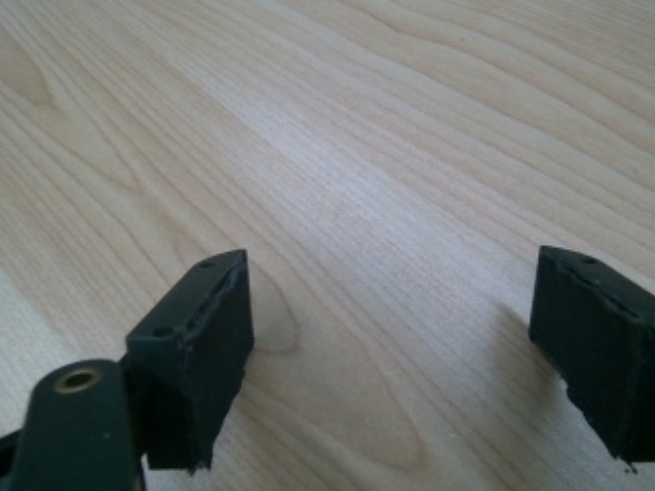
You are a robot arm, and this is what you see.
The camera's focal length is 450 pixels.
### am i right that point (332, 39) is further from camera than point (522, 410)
yep

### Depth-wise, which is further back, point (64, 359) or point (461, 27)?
point (461, 27)

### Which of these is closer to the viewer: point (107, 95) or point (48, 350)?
point (48, 350)

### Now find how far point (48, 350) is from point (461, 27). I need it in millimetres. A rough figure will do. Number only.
167

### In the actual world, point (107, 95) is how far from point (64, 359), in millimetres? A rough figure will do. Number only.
91

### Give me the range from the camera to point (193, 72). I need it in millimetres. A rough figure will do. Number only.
158

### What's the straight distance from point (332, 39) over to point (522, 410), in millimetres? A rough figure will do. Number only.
137

